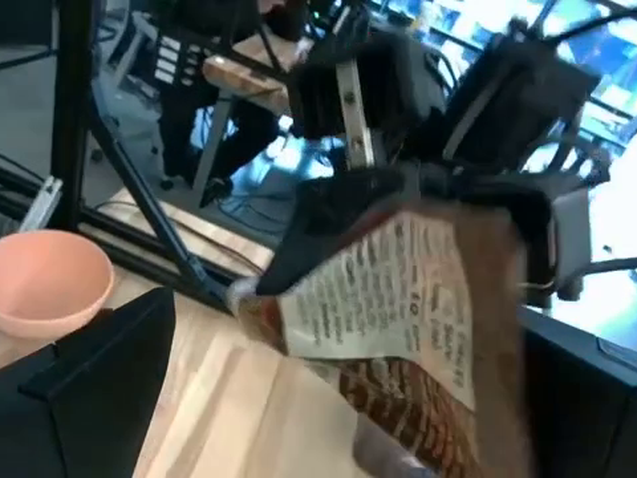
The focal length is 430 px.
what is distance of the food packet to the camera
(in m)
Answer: 0.106
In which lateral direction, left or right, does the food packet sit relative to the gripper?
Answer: right
